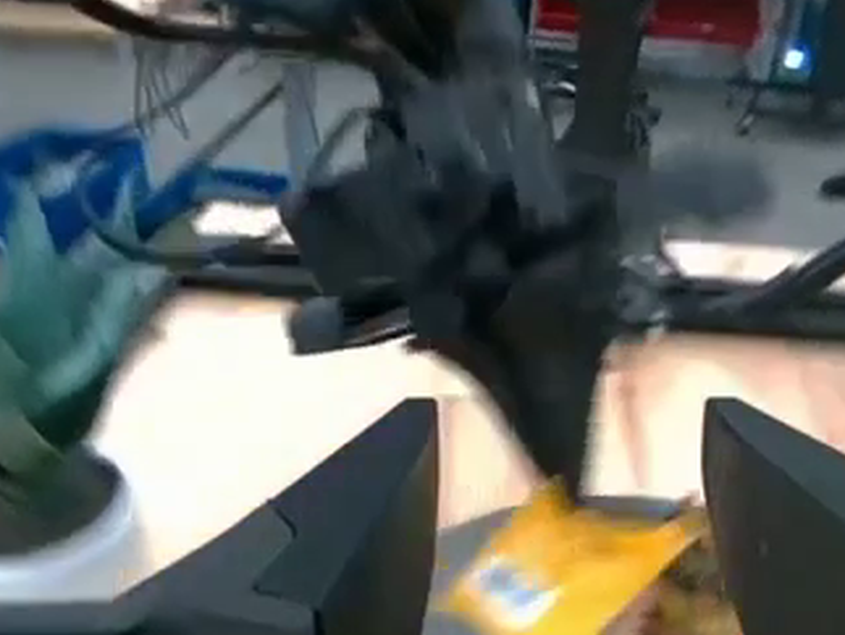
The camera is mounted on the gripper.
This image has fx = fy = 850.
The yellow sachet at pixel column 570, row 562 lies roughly 0.167 m from the fingertips.
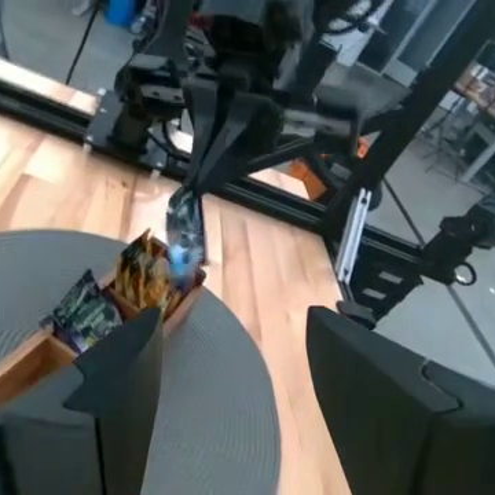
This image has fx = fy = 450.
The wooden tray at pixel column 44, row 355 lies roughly 0.279 m from the fingertips.
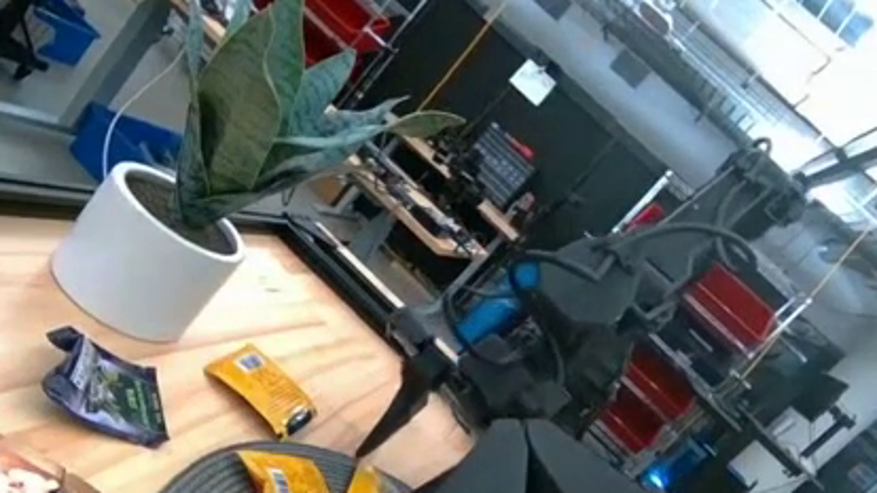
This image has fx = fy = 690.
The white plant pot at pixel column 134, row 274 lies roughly 0.368 m from the fingertips.
